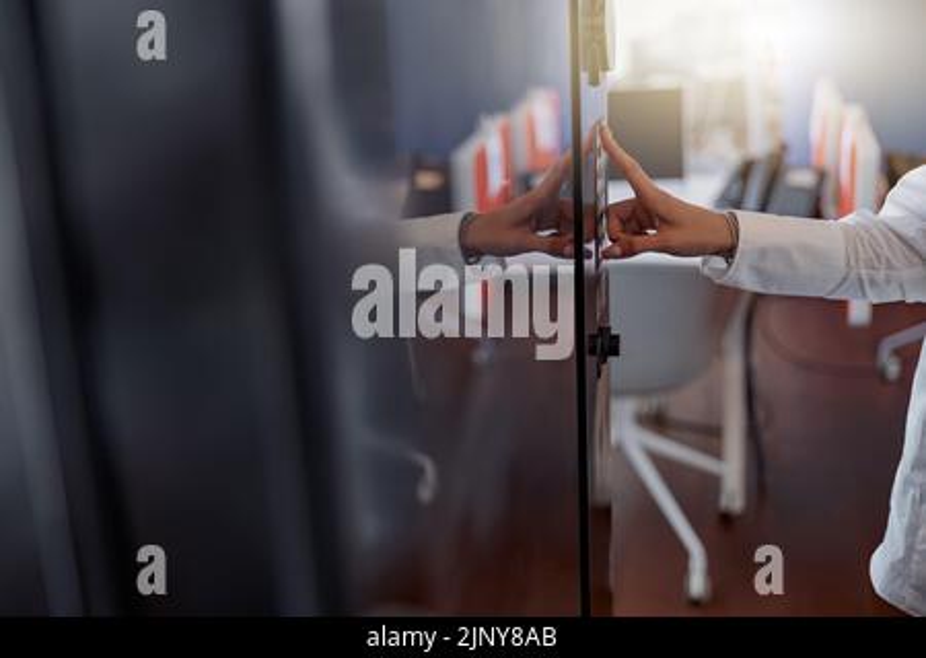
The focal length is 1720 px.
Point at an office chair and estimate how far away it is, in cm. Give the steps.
Location: (692, 360)
Edges: (688, 595), (745, 163)
Size in the image = sqrt((745 - 688)**2 + (595 - 163)**2) = 436 px
Real size ~ 78.0 cm
Distance = focal length * real size / size in the image = 1720 * 78.0 / 436 = 307.7 cm
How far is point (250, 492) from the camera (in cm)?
237.5
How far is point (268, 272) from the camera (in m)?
2.285
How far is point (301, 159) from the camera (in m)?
2.246
